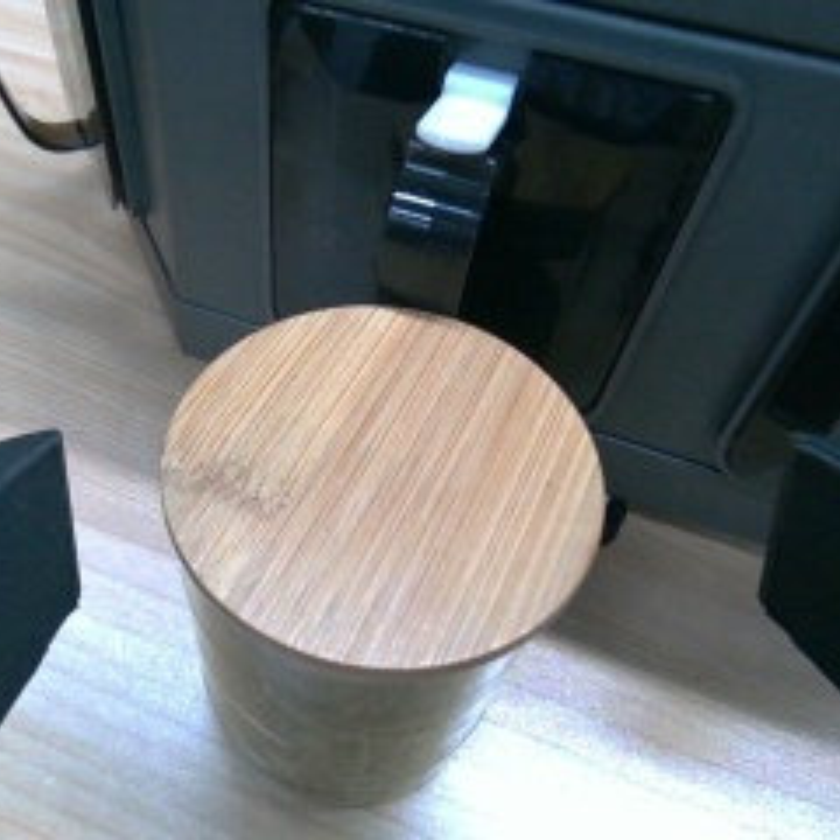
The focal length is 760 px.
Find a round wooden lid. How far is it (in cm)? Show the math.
Location: (383, 470)
Edge pixels: (162, 490), (603, 490)
Apparent span = 603 − 162 = 441 px
Real span ≈ 6.6 cm
Distance = focal length × real span ÷ apparent span = 760 × 6.6 ÷ 441 = 11.4 cm
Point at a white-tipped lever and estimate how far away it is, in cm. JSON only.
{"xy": [460, 124], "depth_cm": 12.4}
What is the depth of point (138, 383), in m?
0.236
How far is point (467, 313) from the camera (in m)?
0.167
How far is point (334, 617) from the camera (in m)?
0.100
